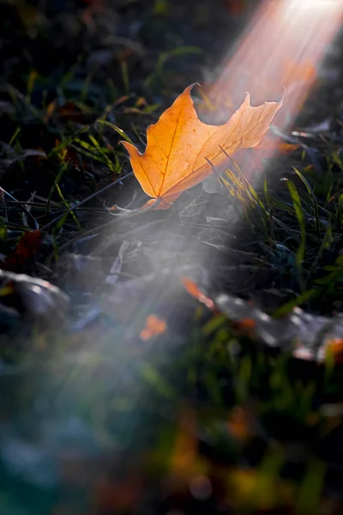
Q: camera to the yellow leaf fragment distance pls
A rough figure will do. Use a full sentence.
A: The camera's distance to the yellow leaf fragment comes out to 438 mm.
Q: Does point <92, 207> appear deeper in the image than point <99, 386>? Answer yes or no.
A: yes
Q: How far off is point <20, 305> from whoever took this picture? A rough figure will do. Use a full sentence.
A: The range from the camera to point <20, 305> is 396 mm.
